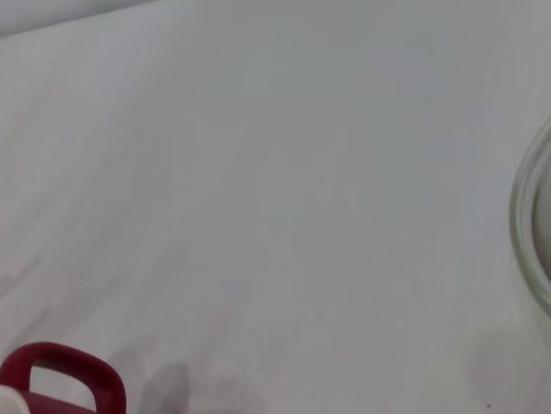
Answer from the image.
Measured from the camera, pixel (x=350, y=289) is 27.9 cm away.
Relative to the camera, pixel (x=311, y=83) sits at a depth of 37.6 cm.
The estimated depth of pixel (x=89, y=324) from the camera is 36.9 cm.
